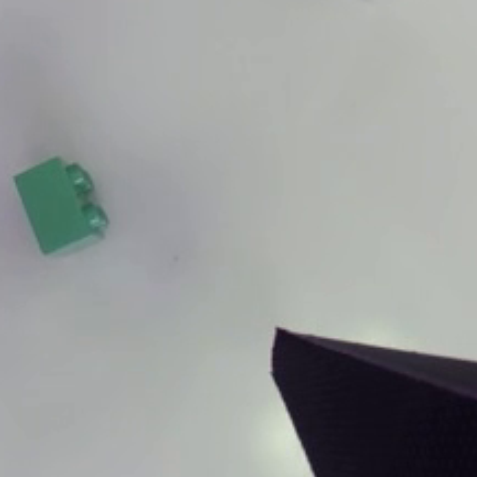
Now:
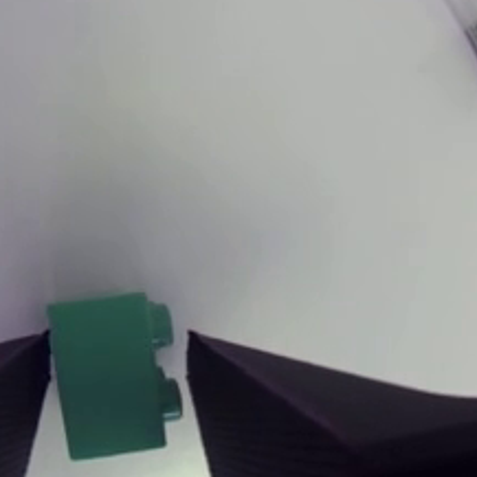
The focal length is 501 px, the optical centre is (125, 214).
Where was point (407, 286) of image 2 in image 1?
[270, 121]
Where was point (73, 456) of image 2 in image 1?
[44, 251]
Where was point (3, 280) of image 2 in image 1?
[6, 187]
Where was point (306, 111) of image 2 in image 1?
[161, 32]
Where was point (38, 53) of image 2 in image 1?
out of view
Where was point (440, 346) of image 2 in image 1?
[316, 156]
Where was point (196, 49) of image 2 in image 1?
[82, 22]
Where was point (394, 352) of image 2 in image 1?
[273, 168]
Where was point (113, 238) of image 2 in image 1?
[60, 145]
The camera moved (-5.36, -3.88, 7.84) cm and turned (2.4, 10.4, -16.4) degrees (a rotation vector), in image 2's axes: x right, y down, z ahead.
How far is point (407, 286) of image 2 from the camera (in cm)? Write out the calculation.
Same point in image 1: (270, 121)
Lens distortion: too large to triangulate
Depth by eye ≈ 13.2 cm
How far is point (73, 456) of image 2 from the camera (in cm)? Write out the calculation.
Same point in image 1: (44, 251)
Lens distortion: too large to triangulate
Depth by eye ≈ 8.9 cm
